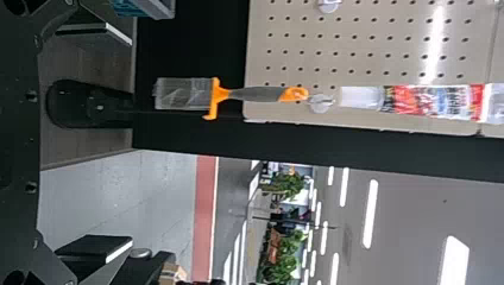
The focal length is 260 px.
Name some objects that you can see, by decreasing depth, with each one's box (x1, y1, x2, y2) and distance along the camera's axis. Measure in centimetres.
1. green plant: [262, 172, 304, 198], 524.8 cm
2. green plant: [279, 230, 305, 256], 486.0 cm
3. green plant: [264, 255, 297, 285], 484.2 cm
4. orange handled scraper: [153, 77, 309, 120], 40.0 cm

